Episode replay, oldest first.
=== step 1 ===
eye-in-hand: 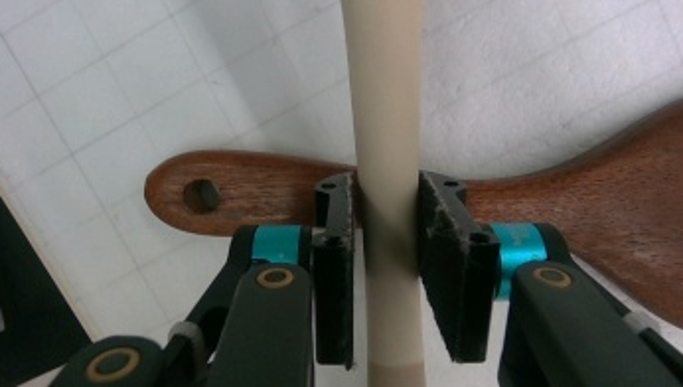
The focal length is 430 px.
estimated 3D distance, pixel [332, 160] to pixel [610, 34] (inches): 3
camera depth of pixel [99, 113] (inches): 5
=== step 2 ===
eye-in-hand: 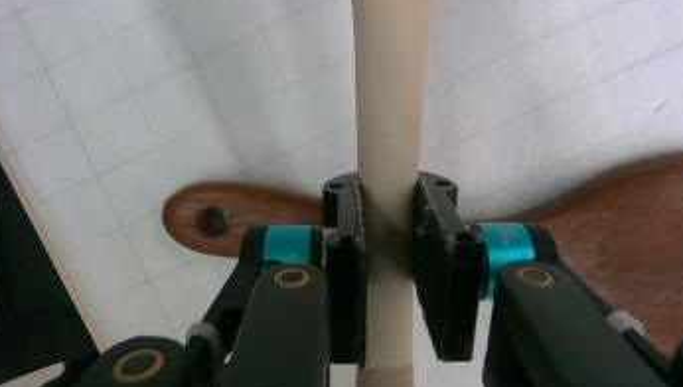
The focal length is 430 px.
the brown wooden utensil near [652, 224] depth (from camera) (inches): 5
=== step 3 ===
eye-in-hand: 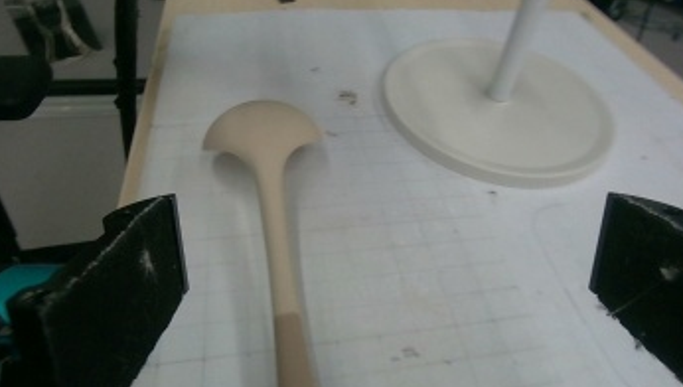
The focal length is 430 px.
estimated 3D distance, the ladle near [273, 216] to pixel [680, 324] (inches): 8
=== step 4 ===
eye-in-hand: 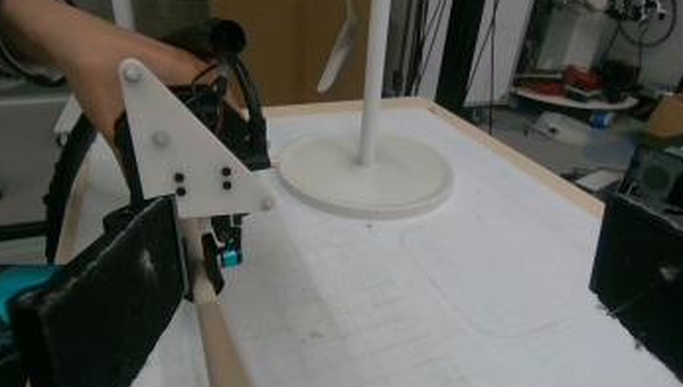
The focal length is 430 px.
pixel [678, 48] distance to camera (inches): 106
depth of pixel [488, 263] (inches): 15
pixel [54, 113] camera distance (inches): 90
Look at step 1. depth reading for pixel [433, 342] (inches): 5
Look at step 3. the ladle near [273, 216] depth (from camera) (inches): 10
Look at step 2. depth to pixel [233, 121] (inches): 6
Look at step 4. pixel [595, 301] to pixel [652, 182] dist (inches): 55
